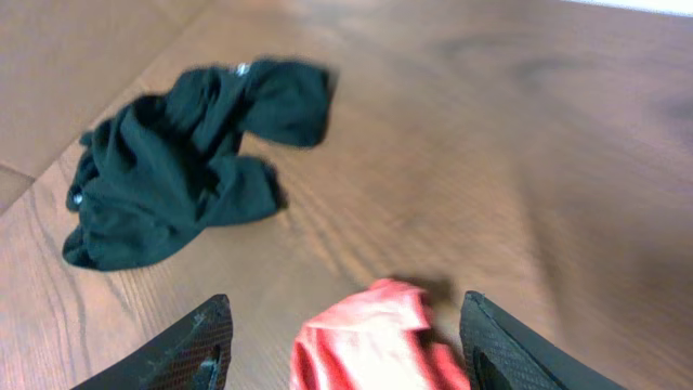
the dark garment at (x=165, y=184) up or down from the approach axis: down
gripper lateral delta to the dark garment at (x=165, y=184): 20 cm left
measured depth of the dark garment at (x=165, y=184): 39 cm
